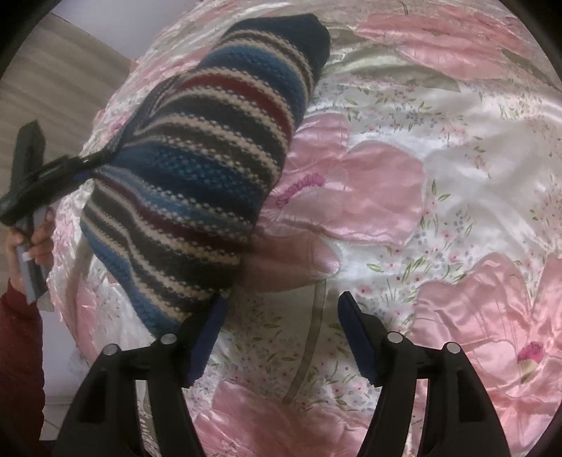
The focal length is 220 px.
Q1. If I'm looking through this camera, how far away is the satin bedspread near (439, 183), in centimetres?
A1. 12.0 cm

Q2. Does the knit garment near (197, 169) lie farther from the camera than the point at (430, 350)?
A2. Yep

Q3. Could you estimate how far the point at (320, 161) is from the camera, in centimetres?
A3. 16.4 cm

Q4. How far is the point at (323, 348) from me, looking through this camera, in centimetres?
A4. 12.8 cm

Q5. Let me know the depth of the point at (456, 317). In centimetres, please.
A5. 9.6 cm

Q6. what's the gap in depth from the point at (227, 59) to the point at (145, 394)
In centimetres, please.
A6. 5.1 cm

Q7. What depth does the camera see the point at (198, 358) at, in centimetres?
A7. 7.3 cm

